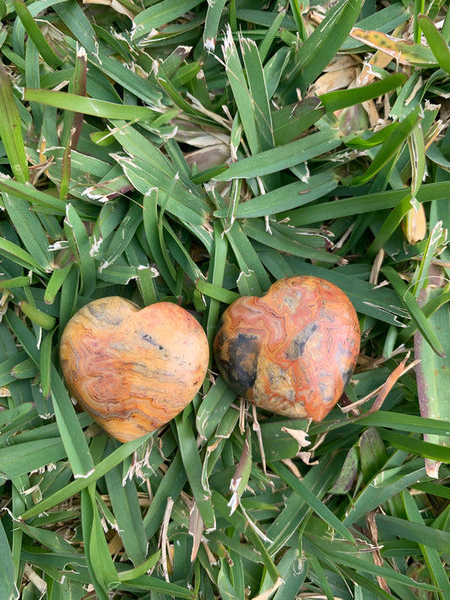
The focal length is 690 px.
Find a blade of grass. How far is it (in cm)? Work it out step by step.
Position in the image: (282, 155)
Opposite edges: (216, 179), (338, 137)
Apparent size = √((338 - 216)² + (179 - 137)²) = 129 px
Physical size ≈ 4.1 cm
Distance from the camera = focal length · physical size / apparent size = 690 · 4.1 / 129 = 21.9 cm
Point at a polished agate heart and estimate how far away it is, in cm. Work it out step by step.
Position in the image: (132, 364)
Opposite edges: (60, 359), (207, 367)
Apparent size = √((207 - 60)² + (367 - 359)²) = 147 px
Physical size ≈ 4.3 cm
Distance from the camera = focal length · physical size / apparent size = 690 · 4.3 / 147 = 20.2 cm
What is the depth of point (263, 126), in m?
0.22
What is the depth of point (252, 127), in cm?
22.0
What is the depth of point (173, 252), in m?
0.22
